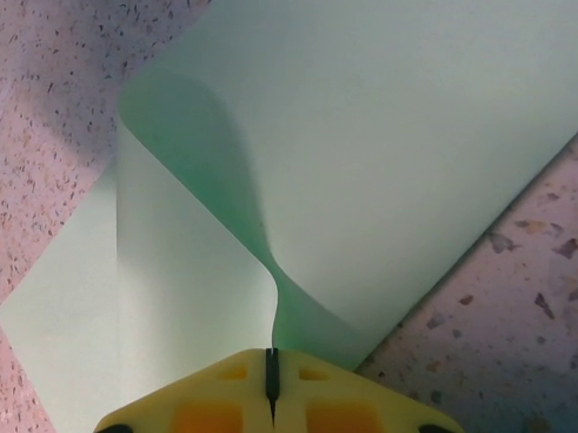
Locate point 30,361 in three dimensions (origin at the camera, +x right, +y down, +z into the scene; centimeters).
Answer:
(-9.5, 5.4, 16.5)

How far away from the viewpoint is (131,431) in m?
0.061

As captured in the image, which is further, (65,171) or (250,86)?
(65,171)

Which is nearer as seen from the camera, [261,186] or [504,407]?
[504,407]

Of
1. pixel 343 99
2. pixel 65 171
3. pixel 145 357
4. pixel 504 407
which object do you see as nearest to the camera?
pixel 504 407

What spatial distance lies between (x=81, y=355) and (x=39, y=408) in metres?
0.032

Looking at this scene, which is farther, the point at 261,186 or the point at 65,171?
the point at 65,171

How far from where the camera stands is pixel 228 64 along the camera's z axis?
12.0 centimetres

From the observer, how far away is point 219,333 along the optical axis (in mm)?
114

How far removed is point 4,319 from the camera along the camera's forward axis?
179 mm

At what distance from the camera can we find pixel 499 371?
0.263 feet

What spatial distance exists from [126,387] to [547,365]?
0.356 feet

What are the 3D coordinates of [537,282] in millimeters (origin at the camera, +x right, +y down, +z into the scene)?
(41, 11, 78)

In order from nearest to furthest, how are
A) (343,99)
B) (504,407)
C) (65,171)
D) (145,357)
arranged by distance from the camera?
1. (504,407)
2. (343,99)
3. (145,357)
4. (65,171)

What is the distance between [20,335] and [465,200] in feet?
0.546

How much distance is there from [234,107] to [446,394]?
80 mm

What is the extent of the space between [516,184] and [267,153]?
0.054 m

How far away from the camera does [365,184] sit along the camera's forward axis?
96 mm

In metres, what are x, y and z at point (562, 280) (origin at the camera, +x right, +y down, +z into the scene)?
(0.044, 0.010, 0.076)

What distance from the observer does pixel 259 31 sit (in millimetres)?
115

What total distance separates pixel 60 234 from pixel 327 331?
0.111 meters

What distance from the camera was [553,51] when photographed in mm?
79

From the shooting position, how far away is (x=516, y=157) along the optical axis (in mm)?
81
